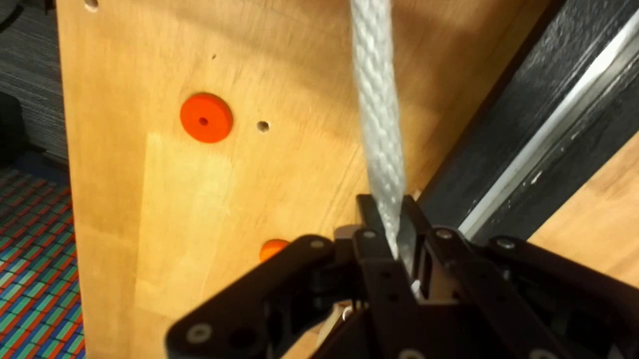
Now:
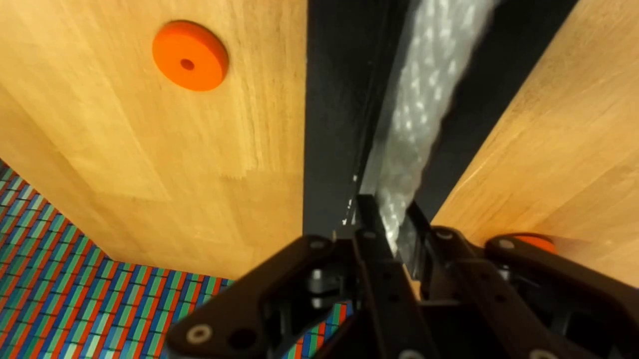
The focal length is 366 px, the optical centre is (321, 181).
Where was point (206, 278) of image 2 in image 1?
out of view
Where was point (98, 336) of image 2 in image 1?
out of view
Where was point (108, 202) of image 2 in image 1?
[137, 315]
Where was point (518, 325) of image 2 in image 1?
on the gripper
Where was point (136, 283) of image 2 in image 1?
out of view
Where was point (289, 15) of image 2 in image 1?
hidden
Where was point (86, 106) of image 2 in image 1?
[186, 258]
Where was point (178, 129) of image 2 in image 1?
hidden
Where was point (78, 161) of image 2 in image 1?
[143, 284]
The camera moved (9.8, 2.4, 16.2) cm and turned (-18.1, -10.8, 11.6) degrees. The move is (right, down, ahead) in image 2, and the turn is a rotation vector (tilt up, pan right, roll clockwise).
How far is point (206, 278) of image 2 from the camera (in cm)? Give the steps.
Match in image 1: out of view, so can't triangulate
Estimated depth ~ 82.0 cm
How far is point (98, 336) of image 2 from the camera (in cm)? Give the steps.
Match in image 1: out of view, so can't triangulate
Estimated depth ~ 75.6 cm
